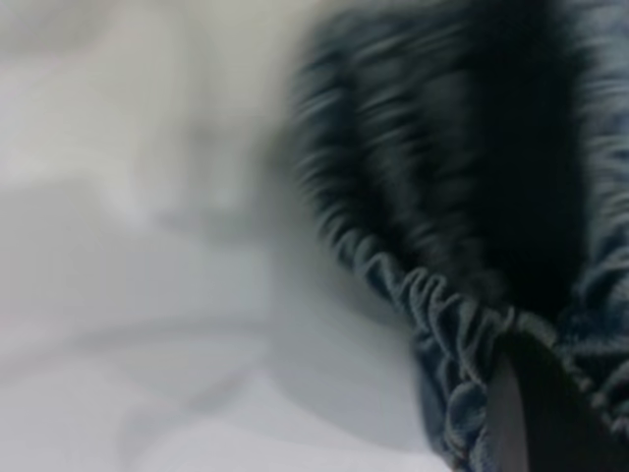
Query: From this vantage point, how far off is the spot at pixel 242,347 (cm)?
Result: roughly 15.7 centimetres
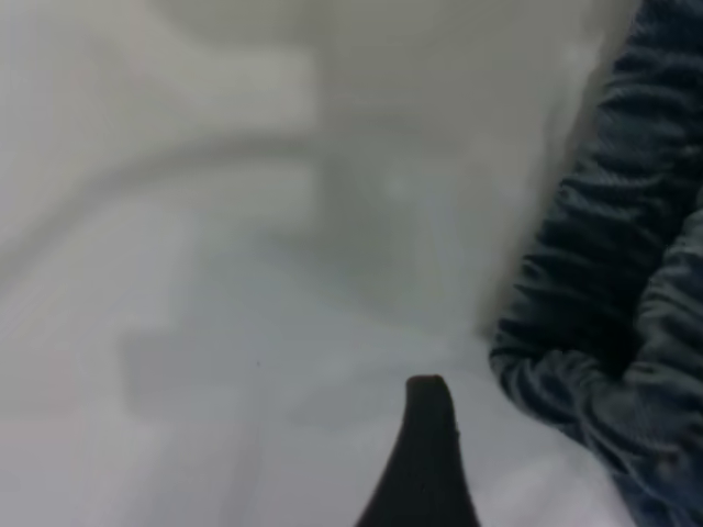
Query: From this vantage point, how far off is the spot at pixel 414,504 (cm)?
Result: roughly 8.6 centimetres
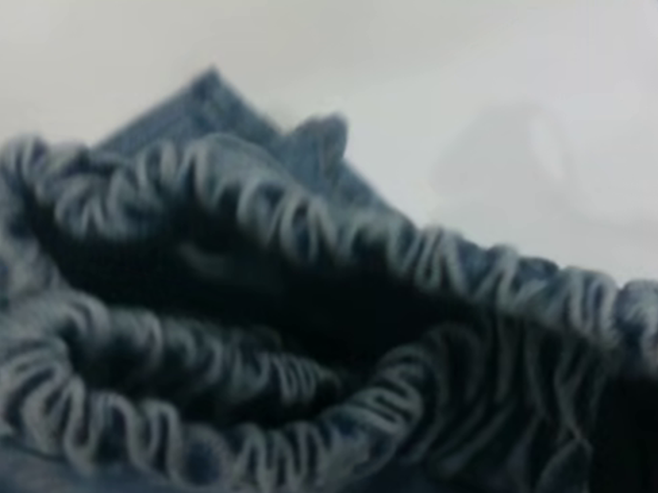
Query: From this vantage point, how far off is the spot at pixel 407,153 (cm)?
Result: roughly 41.9 centimetres
